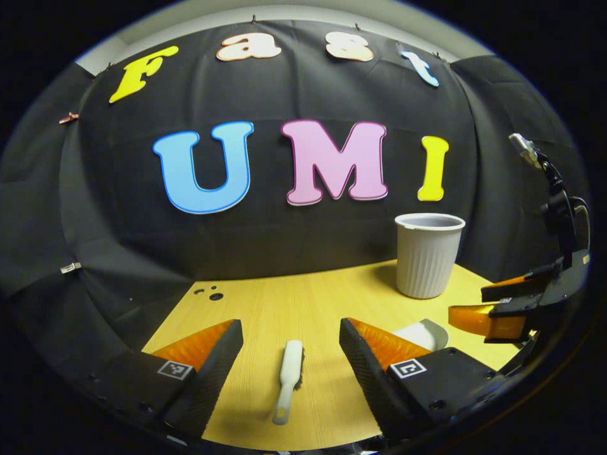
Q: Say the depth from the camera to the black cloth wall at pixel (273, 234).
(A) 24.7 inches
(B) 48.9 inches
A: (A)
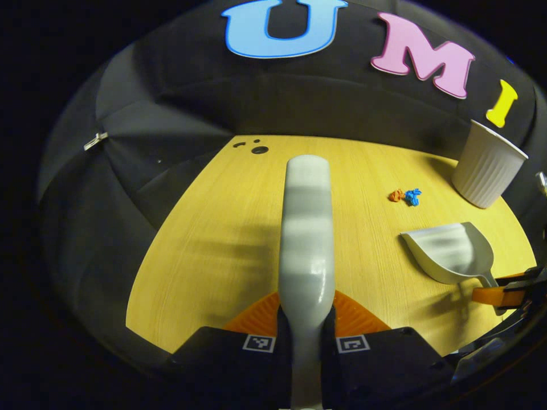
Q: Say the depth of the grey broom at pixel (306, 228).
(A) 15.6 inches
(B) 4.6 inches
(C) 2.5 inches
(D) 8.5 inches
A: (B)
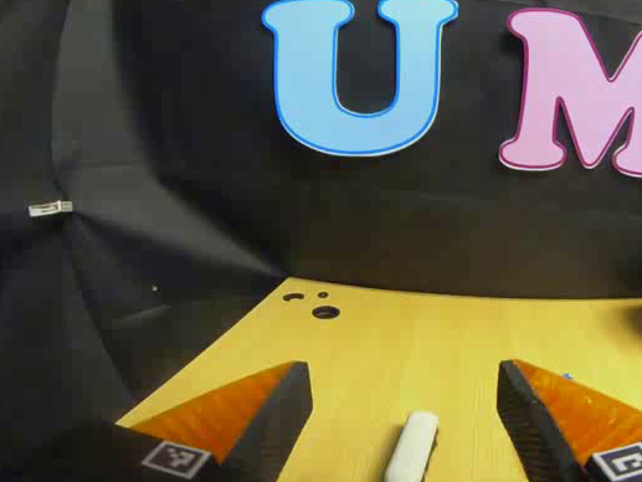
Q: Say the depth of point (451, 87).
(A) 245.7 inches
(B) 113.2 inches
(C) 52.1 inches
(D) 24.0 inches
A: (D)
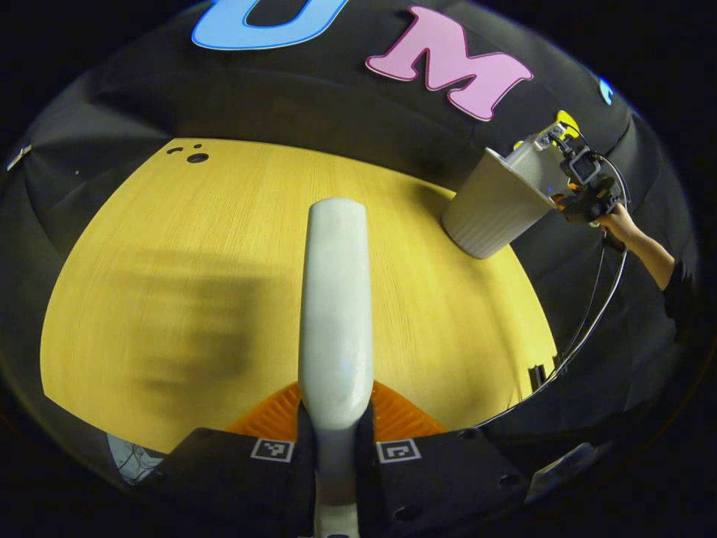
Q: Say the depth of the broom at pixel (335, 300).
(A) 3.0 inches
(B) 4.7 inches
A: (B)
